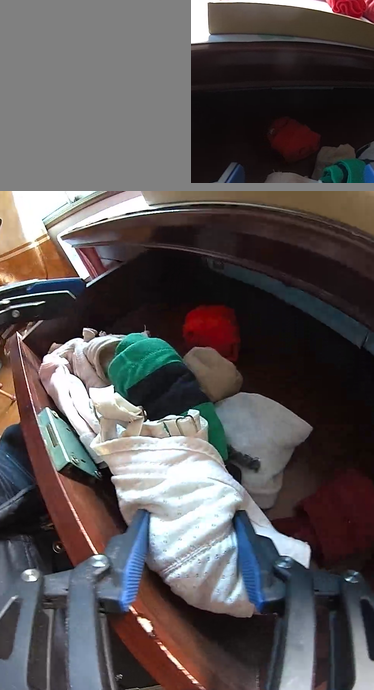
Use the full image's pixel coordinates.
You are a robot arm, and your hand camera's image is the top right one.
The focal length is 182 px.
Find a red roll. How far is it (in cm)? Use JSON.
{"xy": [293, 139], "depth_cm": 23.7}
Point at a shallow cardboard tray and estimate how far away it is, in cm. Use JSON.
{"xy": [308, 17], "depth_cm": 15.1}
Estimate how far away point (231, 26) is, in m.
0.140
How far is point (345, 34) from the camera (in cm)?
17.3
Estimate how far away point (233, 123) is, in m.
0.263
